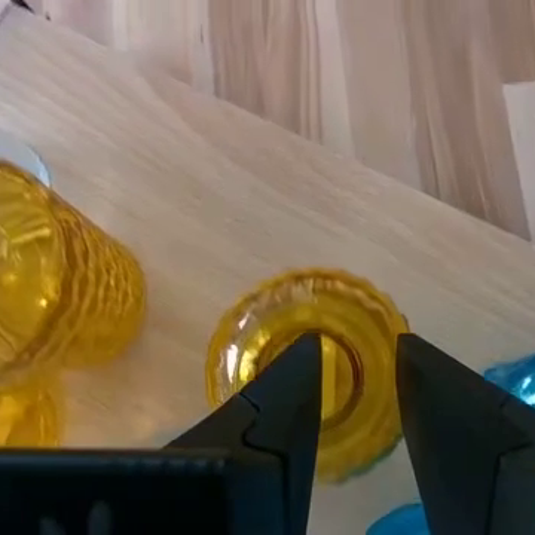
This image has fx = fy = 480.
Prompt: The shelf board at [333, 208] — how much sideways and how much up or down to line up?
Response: 0.5 cm to the left and 0.8 cm up

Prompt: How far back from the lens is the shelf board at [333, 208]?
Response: 21.7 cm

